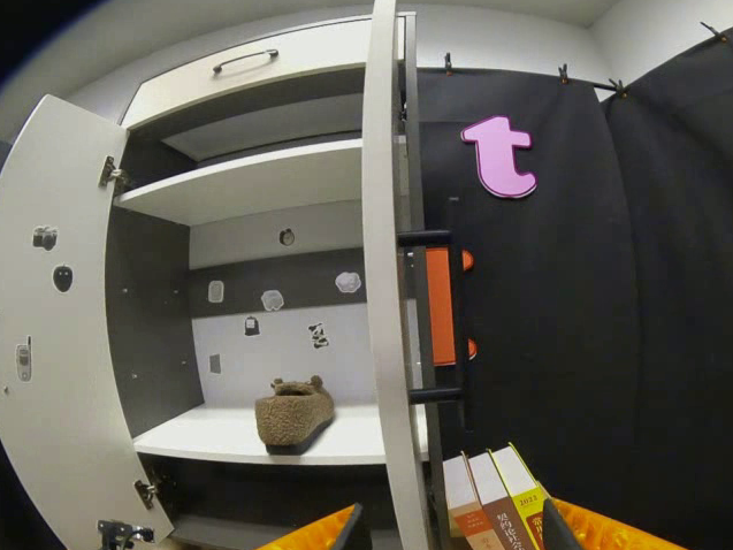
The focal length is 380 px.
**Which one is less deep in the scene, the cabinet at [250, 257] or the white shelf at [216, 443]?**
The white shelf is nearer.

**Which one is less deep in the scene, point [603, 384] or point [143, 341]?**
Point [143, 341] is nearer.

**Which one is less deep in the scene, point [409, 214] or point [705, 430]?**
Point [409, 214] is nearer.

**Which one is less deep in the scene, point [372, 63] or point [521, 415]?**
Point [372, 63] is nearer.

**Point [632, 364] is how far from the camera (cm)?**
Close to 75.1 cm.

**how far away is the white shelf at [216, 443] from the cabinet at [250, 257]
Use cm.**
45.7 cm

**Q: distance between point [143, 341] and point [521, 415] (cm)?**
87.1 cm

